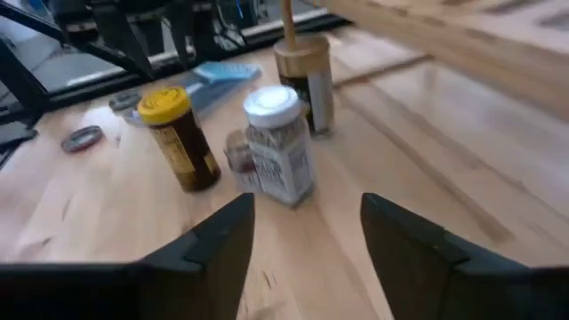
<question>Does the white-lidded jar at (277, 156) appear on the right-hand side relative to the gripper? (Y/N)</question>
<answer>N</answer>
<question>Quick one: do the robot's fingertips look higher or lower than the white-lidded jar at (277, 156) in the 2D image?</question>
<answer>The robot's fingertips are lower in the 2D image.</answer>
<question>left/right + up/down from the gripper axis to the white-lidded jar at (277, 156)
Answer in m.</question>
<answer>The sideways and vertical offset from the gripper's axis to the white-lidded jar at (277, 156) is 0.016 m left and 0.026 m down.</answer>
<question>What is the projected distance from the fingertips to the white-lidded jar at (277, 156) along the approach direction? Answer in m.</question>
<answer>Along the tool axis, the white-lidded jar at (277, 156) sits beyond the tool tip by 0.130 m.</answer>
